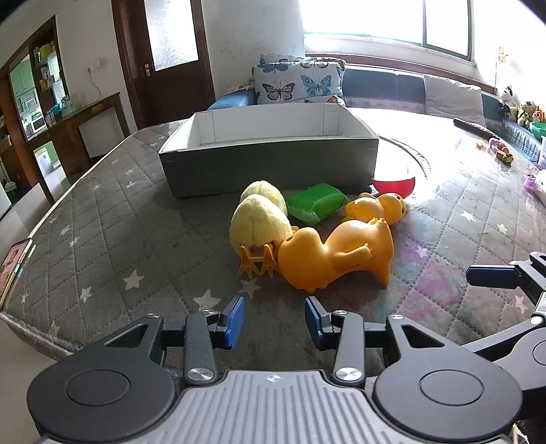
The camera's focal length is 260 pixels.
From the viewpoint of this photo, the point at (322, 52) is 197 cm away.
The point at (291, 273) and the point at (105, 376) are 16 cm apart.
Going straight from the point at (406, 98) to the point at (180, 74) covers 201 cm.
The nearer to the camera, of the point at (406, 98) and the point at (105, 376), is the point at (105, 376).
